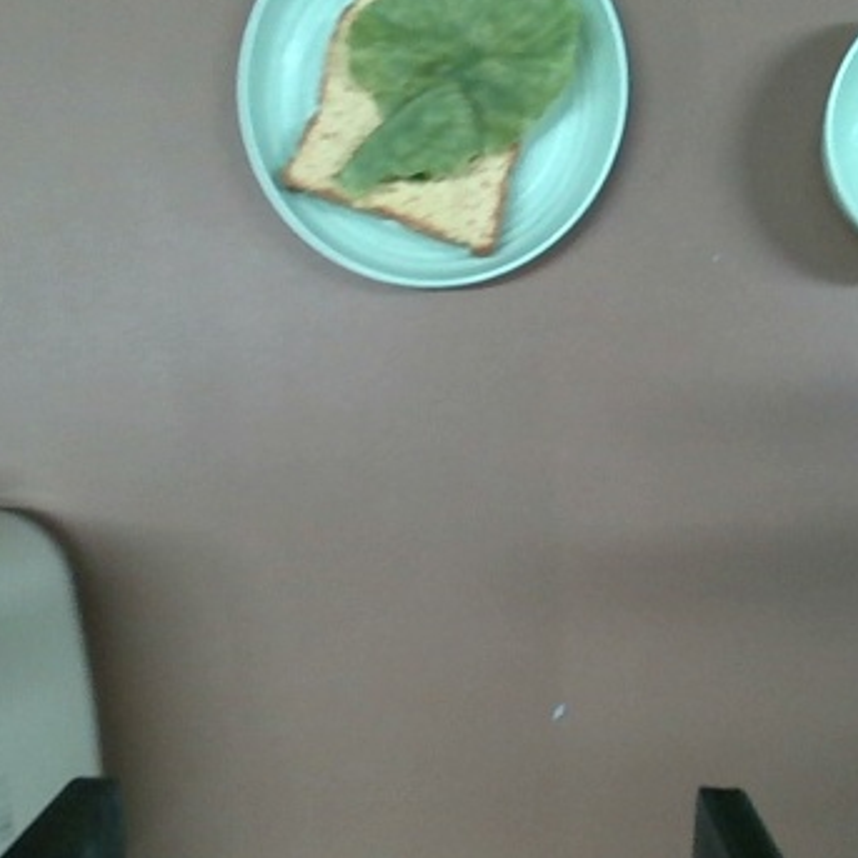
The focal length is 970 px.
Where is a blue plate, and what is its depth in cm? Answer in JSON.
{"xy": [571, 151], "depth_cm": 51.0}
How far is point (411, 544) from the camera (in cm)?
54.8
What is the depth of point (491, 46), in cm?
48.6
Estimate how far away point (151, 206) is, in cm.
53.0
